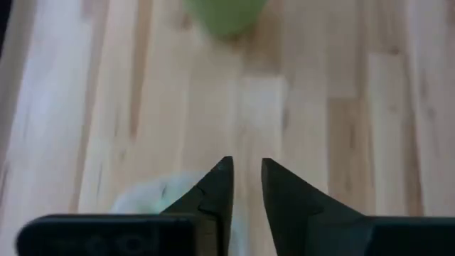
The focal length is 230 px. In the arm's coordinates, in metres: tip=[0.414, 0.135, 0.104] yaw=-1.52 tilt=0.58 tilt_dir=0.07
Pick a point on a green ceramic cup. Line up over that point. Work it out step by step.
Green ceramic cup: at (225, 16)
Where the gripper would land: (242, 178)
Error right in the image ~ -0.015 m
Error up in the image ~ 0.139 m
Image right, in the arm's axes = (cos(yaw), sin(yaw)) = (cos(-1.52), sin(-1.52)) = (0.051, -0.999)
Image up, in the arm's axes = (-sin(yaw), cos(yaw)) = (0.999, 0.051)
Move = error right * image right + error up * image up = -0.015 * (0.051, -0.999) + 0.139 * (0.999, 0.051) = (0.138, 0.022) m
Target = tip + move = (0.414, 0.135) + (0.138, 0.022) = (0.552, 0.157) m
Length of the move = sqrt(0.138**2 + 0.022**2) = 0.140 m
Already lined up (within 0.02 m)? 0.140 >= 0.02, so no
